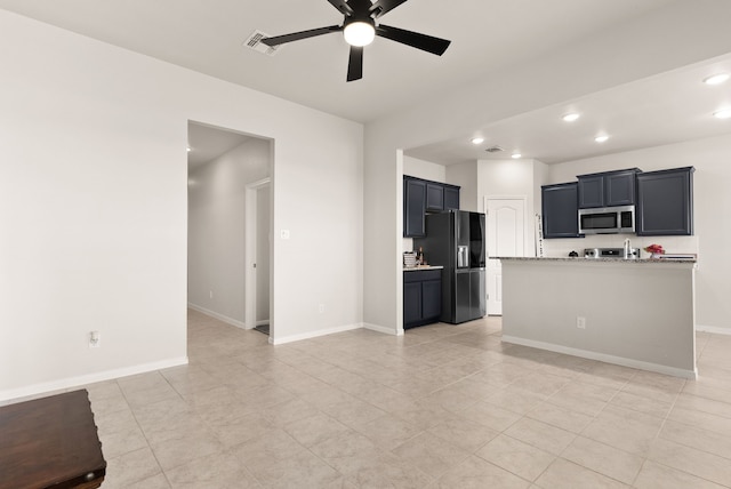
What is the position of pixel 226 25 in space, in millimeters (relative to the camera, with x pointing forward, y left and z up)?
(3068, 1159, 1827)

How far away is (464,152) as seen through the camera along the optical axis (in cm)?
619

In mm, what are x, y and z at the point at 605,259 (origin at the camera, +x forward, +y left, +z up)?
(3754, -2457, -158)

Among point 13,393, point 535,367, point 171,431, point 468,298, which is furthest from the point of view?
point 468,298

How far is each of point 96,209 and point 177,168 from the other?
2.66ft

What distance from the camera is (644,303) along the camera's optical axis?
3.56 meters

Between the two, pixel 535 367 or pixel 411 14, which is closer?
pixel 411 14

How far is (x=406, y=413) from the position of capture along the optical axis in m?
2.60

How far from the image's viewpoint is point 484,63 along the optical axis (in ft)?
11.9

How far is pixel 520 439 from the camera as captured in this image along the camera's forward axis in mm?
2244

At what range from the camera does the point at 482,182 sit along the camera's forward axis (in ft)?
21.8

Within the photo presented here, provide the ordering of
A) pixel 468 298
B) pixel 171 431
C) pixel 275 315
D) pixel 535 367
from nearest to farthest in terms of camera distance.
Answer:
pixel 171 431 → pixel 535 367 → pixel 275 315 → pixel 468 298

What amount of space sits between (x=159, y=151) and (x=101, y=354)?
1.95 m

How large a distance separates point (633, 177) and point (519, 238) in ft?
6.19

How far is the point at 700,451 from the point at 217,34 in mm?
4531

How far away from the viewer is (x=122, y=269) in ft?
11.1

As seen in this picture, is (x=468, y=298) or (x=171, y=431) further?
(x=468, y=298)

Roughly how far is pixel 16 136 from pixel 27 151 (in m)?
0.13

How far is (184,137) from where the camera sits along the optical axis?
3.75 metres

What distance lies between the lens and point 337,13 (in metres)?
2.88

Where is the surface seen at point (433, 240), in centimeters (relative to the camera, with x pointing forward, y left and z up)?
(603, -111, 7)

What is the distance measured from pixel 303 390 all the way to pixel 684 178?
5954 mm
